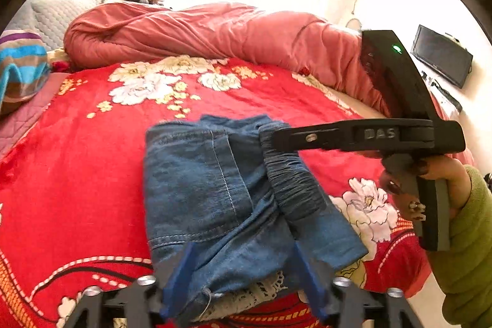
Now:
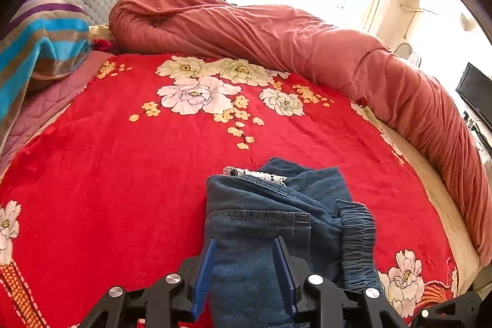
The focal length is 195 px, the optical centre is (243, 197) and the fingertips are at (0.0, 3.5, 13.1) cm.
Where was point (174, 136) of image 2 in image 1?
[123, 121]
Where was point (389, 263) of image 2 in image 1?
[341, 188]
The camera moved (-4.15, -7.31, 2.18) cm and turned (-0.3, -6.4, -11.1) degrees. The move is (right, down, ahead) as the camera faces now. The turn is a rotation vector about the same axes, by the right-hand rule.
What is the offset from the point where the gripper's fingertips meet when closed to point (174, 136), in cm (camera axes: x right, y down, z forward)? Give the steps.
Same point in image 1: (123, 121)
Lens distortion: too large to triangulate
Estimated depth ≈ 25.0 cm
Right of the camera ≈ -9.6 cm
Down from the camera ≈ -8.4 cm
From the fingertips = (right, down, depth) − fingertips = (-9.6, -8.4, 25.0) − (0.0, 3.5, 13.1) = (-9.6, -11.9, 11.9) cm
Between the fingers? no
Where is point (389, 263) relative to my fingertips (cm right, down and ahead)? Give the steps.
Same point in image 1: (341, 188)
Lens distortion: too large to triangulate
Estimated depth ≈ 19.5 cm
Right of the camera ≈ 19.6 cm
Down from the camera ≈ 8.9 cm
From the fingertips = (right, down, depth) − fingertips = (19.6, 8.9, 19.5) − (0.0, 3.5, 13.1) = (19.6, 5.4, 6.4) cm
Between the fingers? no
